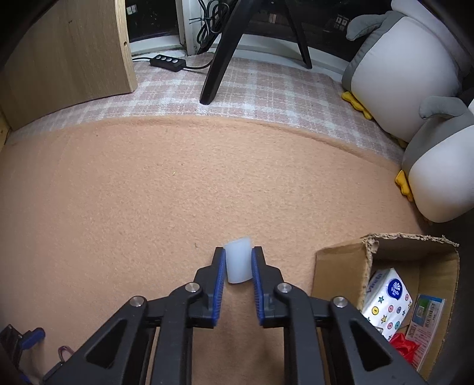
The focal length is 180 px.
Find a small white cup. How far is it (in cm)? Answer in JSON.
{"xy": [237, 261], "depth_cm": 11.9}
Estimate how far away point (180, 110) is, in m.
0.170
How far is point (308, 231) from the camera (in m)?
0.139
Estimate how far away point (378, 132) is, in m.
0.187
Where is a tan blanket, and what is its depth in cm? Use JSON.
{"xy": [147, 192], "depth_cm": 14.1}
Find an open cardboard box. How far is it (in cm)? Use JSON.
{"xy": [334, 266], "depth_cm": 9.9}
